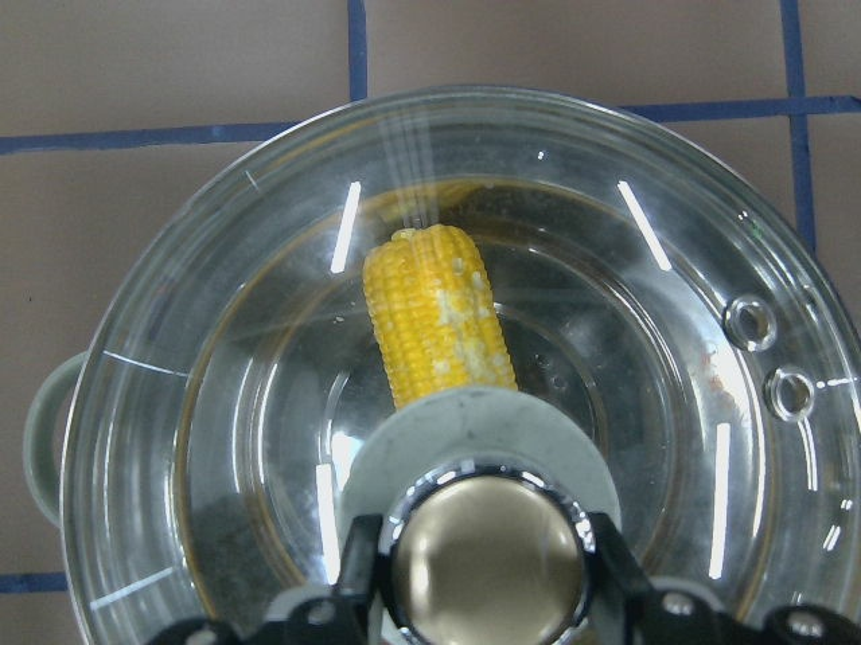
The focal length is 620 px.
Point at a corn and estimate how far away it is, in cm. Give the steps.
Location: (437, 332)
Opposite edges: (374, 332), (492, 299)
Apparent size = √((492 − 374)² + (332 − 299)²) = 123 px
Physical size ≈ 4.9 cm
Depth = focal length × physical size ÷ apparent size = 620 × 4.9 ÷ 123 = 24.7 cm
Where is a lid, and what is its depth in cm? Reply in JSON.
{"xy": [667, 315], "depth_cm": 24.1}
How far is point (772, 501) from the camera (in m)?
0.209
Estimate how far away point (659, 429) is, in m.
0.266
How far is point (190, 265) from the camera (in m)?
0.203
